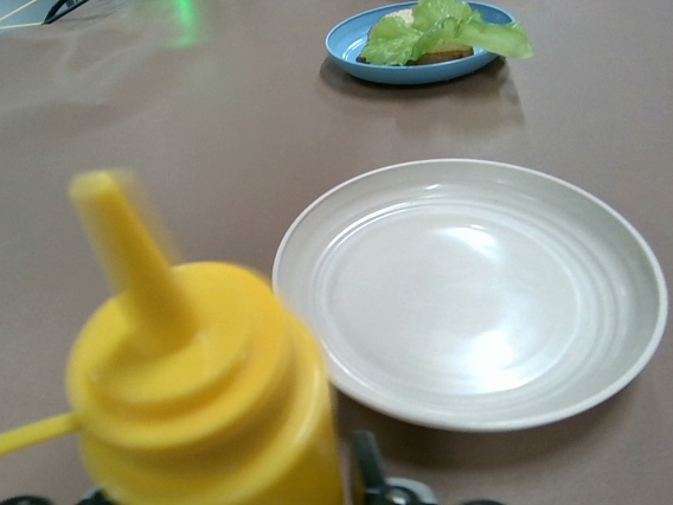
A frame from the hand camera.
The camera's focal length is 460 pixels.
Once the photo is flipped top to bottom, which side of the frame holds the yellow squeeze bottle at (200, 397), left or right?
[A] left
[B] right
[A] left

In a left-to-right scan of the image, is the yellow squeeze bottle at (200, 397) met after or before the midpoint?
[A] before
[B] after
[A] before

